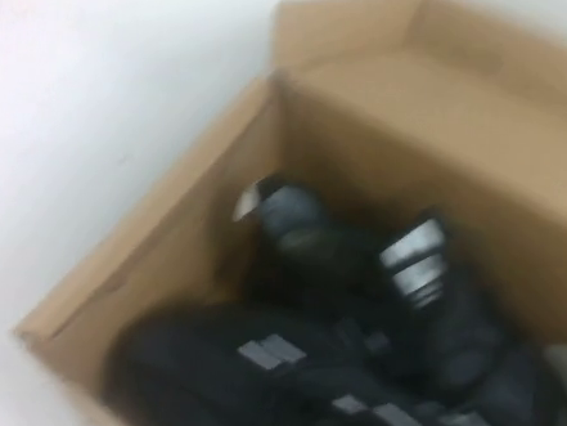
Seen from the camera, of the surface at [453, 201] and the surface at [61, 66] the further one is the surface at [61, 66].
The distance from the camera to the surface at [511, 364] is four hundred twenty-seven millimetres.
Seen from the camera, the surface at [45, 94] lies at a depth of six hundred fifty-two millimetres.
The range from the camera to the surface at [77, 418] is four hundred ninety-two millimetres.
